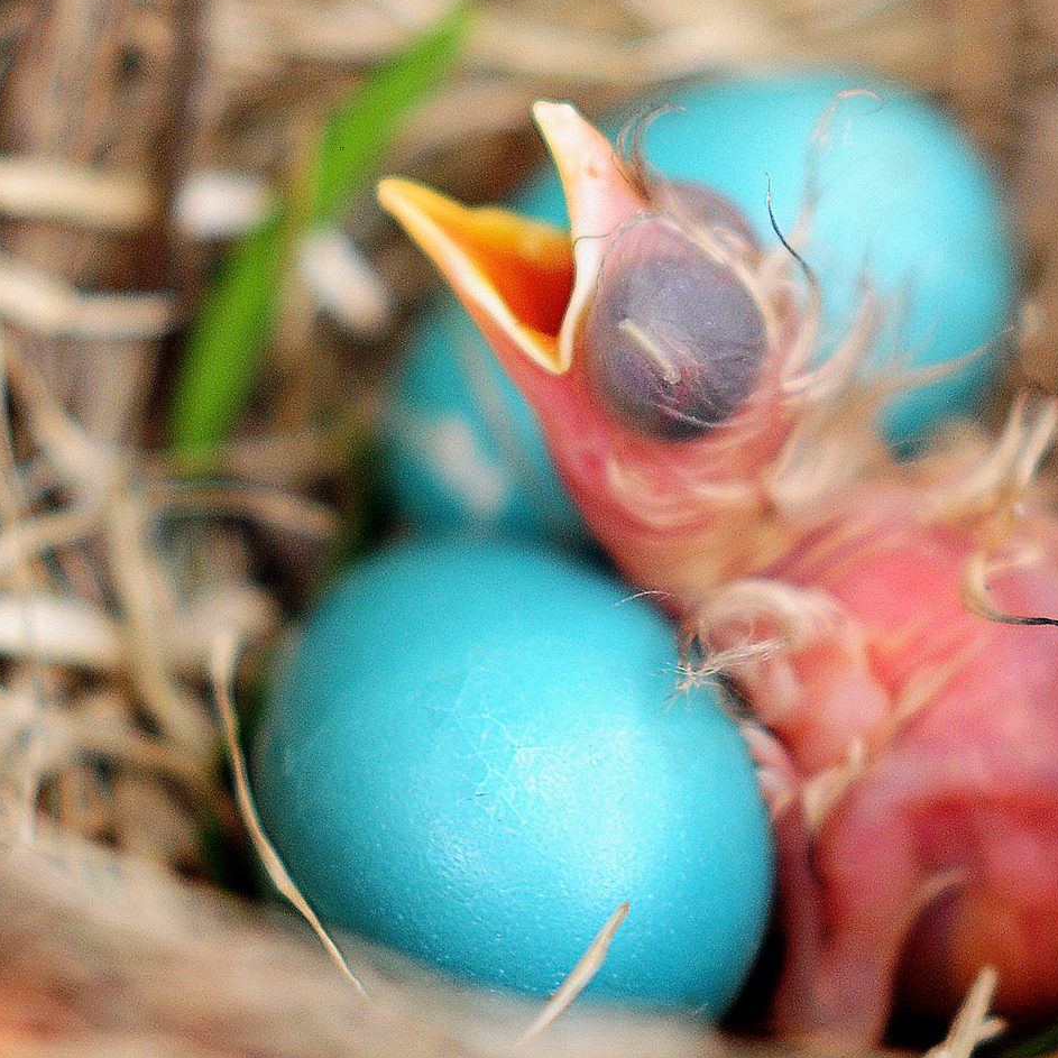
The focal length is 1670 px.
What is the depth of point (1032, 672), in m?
0.067
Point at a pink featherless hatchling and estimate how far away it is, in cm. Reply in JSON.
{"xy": [877, 621], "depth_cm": 6.8}
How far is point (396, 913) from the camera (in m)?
0.061
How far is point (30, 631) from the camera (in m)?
0.072
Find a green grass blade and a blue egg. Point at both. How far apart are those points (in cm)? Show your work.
Green grass blade: pixel (277, 239), depth: about 7.8 cm
Blue egg: pixel (854, 249), depth: about 7.7 cm
Offset in the image plane: about 2.7 cm
Depth offset = 7.8 - 7.7 = 0.1 cm
Straight-line distance = sqrt(offset in the image plane^2 + depth offset^2) = sqrt(2.7^2 + 0.1^2) = 2.7 cm
